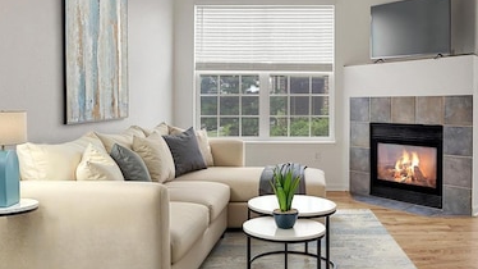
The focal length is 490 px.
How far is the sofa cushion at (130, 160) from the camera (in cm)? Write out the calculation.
Edge pixels: (117, 143), (140, 181)
Physical size ≈ 29.1 cm
Size in the image = √((140 - 117)² + (181 - 143)²) = 44 px
Depth = focal length × physical size / size in the image = 490 × 29.1 / 44 = 324.1 cm
